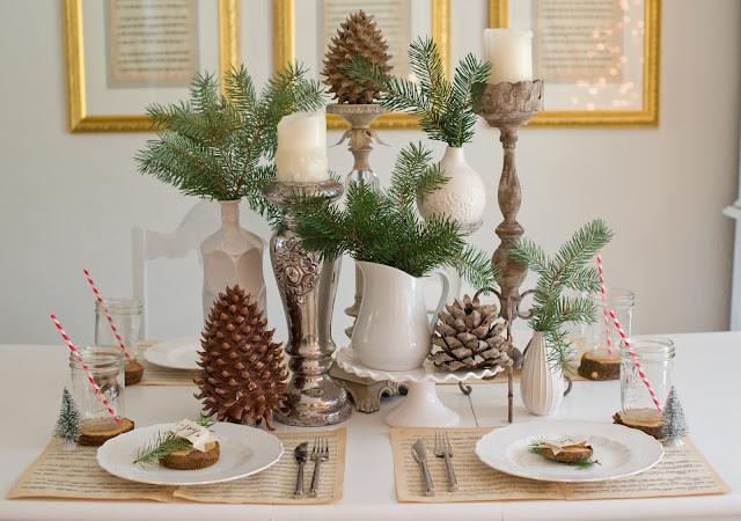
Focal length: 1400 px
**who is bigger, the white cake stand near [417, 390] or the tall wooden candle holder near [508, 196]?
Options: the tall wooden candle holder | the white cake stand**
the tall wooden candle holder

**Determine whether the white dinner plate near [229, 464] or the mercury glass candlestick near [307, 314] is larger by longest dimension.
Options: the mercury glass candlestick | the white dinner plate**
the mercury glass candlestick

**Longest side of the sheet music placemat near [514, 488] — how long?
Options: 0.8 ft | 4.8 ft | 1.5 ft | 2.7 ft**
1.5 ft

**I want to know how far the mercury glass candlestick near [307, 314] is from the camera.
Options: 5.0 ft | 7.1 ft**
7.1 ft

